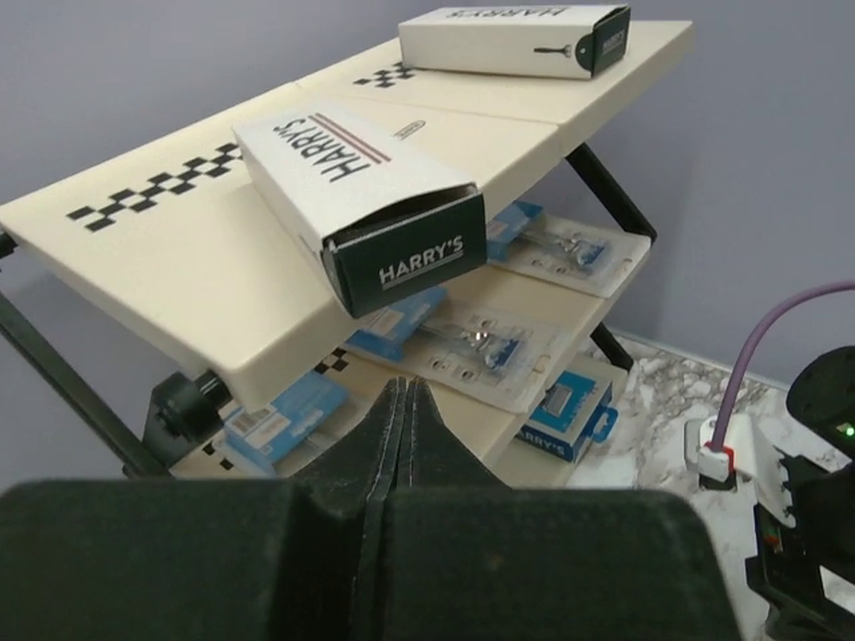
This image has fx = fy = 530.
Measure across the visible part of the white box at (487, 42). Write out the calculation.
Actual span ≈ 17.2 cm
Endpoints: (401, 42), (625, 42)
Span in pixels = 625 − 401 = 224 px
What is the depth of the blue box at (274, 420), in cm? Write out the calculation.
Actual span ≈ 8.5 cm
Endpoints: (241, 456), (318, 374)
Span in pixels = √((318 − 241)² + (456 − 374)²) = 112 px
Depth = focal length × actual span / span in pixels = 530 × 8.5 / 112 = 40.2 cm
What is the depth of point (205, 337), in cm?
18.9
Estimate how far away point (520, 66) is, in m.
0.369
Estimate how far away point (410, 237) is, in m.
0.171
